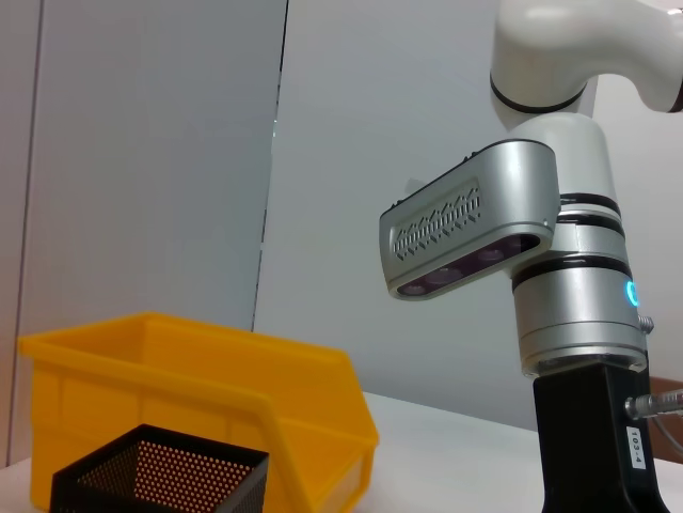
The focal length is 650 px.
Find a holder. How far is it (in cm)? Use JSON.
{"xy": [161, 480], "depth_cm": 33.7}
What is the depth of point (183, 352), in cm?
53.5
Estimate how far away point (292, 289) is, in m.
0.889
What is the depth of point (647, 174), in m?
2.162
